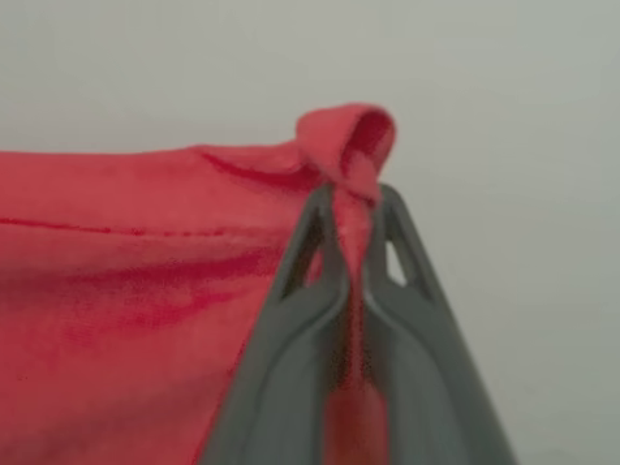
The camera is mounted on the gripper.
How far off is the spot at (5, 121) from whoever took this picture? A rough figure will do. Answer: I'd say 14 in.
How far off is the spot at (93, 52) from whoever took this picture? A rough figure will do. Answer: I'd say 13 in.
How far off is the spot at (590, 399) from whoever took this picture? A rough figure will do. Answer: I'd say 15 in.
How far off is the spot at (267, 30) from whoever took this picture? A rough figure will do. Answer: I'd say 12 in.
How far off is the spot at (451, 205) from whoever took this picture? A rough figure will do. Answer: I'd say 13 in.
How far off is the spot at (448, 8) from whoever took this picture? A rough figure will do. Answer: I'd say 11 in.
